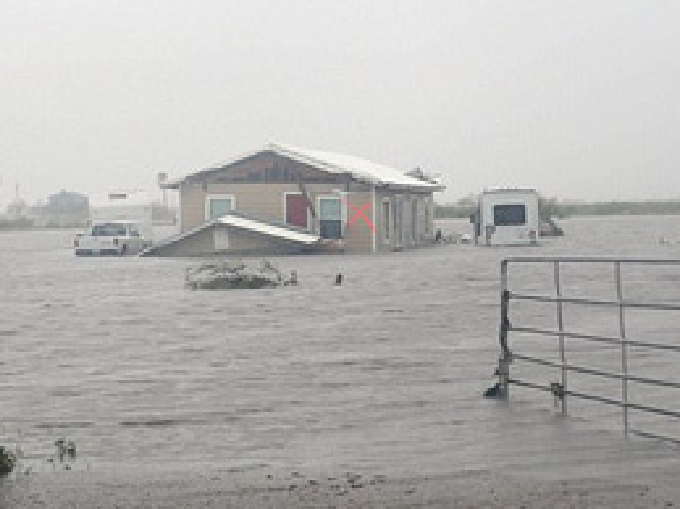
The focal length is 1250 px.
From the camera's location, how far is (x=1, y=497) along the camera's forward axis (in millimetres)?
9024

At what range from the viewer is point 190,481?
380 inches

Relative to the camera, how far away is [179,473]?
396 inches

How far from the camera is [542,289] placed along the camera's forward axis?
38.2 metres

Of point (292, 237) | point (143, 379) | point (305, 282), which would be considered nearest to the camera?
point (143, 379)

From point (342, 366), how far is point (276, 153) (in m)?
41.0

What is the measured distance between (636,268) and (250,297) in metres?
18.3

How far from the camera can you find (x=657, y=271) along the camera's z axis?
4533 centimetres

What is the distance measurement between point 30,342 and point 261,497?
1614 cm

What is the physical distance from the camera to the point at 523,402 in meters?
13.4

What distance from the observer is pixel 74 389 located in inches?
646

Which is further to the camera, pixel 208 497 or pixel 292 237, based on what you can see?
pixel 292 237

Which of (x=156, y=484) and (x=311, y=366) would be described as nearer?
(x=156, y=484)

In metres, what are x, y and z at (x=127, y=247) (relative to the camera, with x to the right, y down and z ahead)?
(-12.08, -0.38, 70.32)

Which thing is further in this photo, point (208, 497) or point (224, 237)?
point (224, 237)

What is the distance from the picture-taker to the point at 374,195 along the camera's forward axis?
6002cm

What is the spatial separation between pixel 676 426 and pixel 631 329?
1116 cm

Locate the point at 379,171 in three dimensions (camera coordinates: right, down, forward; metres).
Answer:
(2.21, -4.72, 70.80)

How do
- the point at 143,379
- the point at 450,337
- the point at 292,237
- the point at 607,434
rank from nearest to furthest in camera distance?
the point at 607,434
the point at 143,379
the point at 450,337
the point at 292,237

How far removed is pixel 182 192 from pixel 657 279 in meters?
27.0

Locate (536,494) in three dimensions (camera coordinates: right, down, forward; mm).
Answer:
(1309, 1598, 8497)

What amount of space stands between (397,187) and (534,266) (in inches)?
631

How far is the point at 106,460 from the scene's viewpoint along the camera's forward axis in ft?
35.5
